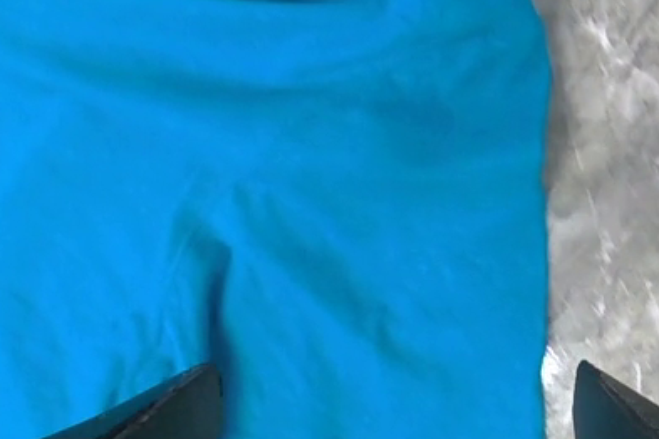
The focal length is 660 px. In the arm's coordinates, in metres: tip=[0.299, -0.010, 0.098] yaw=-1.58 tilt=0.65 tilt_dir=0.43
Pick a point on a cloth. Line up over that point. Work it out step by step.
Cloth: at (264, 170)
Spot straight below the gripper: (482, 285)
Offset right in the image ≈ -0.080 m
Offset up in the image ≈ 0.036 m
Image right, in the arm's axes = (cos(yaw), sin(yaw)) = (cos(-1.58), sin(-1.58)) = (-0.009, -1.000)
Image up, in the arm's axes = (-sin(yaw), cos(yaw)) = (1.000, -0.009)
Move = offset right × image right + offset up × image up = -0.080 × (-0.009, -1.000) + 0.036 × (1.000, -0.009) = (0.037, 0.080) m
Target = tip + move = (0.299, -0.010) + (0.037, 0.080) = (0.336, 0.070) m
Length of the move = √(0.037² + 0.080²) = 0.088 m
Lined up before the move (within 0.02 m)? 0.088 ≥ 0.02, so no
